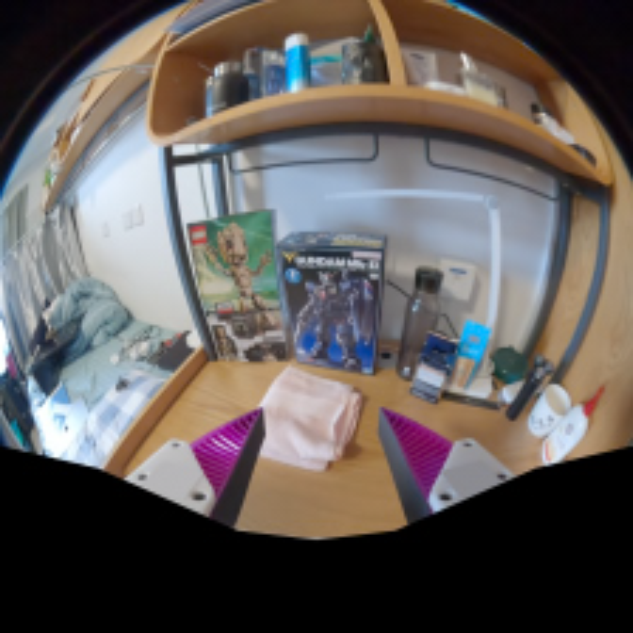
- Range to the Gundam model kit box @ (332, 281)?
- The depth is 45cm.
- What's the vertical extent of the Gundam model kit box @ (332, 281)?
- I'd say 31cm.
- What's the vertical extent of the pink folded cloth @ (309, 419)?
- Its top is 6cm up.
